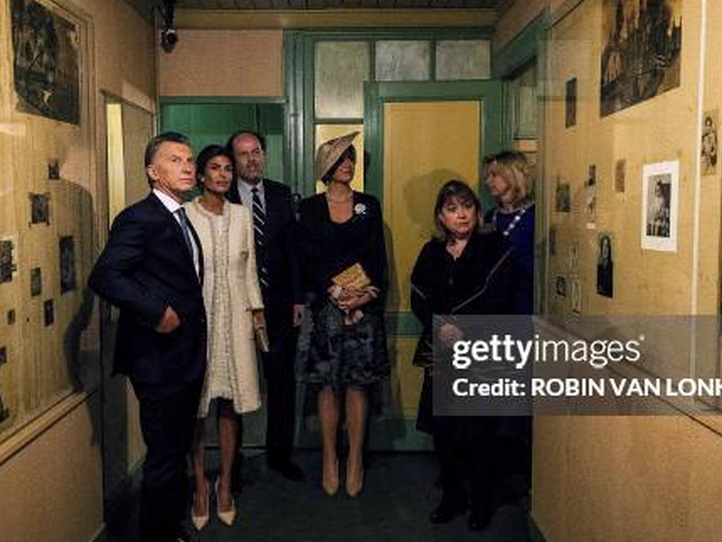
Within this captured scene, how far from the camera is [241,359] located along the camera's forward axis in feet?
9.11

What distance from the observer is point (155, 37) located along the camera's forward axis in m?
3.80

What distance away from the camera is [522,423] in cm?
310

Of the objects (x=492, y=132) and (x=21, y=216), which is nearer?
(x=21, y=216)

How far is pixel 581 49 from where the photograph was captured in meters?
2.33

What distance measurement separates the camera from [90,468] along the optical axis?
2.70 metres

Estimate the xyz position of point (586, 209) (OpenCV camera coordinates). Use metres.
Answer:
(0.76, -0.21, 2.31)

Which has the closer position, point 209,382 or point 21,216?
point 21,216

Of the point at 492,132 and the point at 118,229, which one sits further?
the point at 492,132

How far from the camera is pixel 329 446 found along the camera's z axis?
3350mm

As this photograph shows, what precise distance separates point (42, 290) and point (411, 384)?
226cm

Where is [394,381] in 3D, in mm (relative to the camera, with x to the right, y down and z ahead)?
(193, 637, 3961)

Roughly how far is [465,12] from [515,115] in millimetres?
643

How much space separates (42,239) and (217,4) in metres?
1.99

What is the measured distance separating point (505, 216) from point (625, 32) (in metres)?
1.27

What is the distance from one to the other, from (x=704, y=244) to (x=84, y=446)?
7.47 ft

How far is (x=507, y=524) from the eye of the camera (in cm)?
306

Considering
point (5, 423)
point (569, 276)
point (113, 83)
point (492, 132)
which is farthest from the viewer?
point (492, 132)

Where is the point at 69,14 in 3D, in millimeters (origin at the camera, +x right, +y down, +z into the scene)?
(-1098, -968, 2500)

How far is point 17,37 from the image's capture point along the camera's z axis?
2071mm

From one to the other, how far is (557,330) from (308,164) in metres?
1.91

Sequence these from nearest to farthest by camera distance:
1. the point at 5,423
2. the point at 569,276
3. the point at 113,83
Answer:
the point at 5,423
the point at 569,276
the point at 113,83

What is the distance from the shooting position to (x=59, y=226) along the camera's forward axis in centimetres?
241
